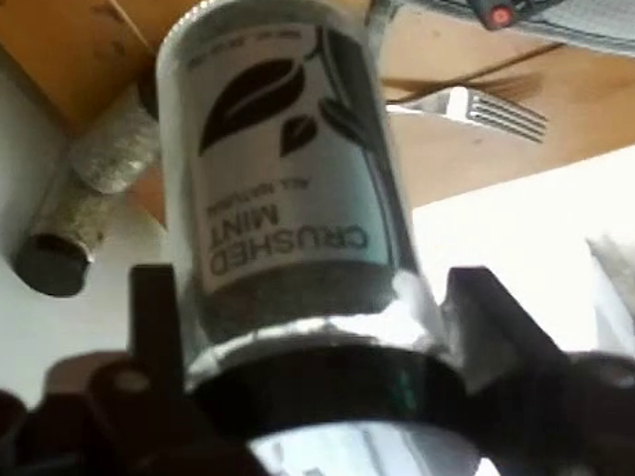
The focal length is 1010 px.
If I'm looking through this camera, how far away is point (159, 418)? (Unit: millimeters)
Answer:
~114 mm.
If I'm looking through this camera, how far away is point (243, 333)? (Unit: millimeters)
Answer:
~139 mm.
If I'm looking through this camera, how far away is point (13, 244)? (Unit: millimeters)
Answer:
~582 mm.
